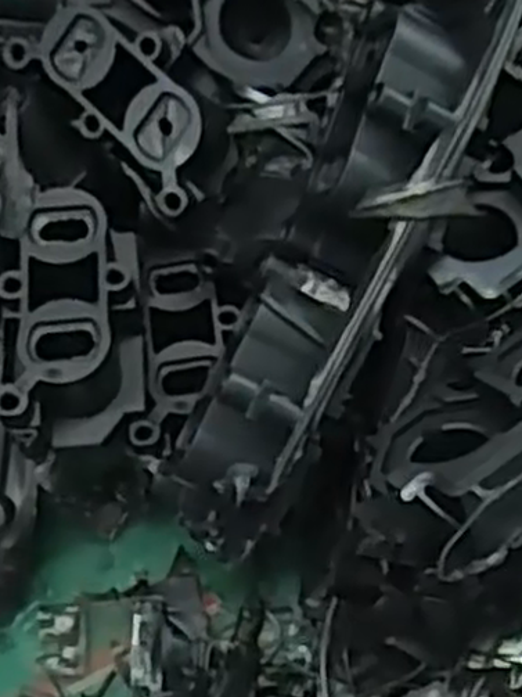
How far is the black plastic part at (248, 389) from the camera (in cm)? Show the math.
Endpoints: (302, 269), (207, 550)
Physical size ≈ 10.3 cm
Size in pixels = √((302 - 207)² + (550 - 269)²) = 297 px
Focal length ≈ 1030 px
Depth = focal length × physical size / size in pixels = 1030 × 10.3 / 297 = 35.7 cm
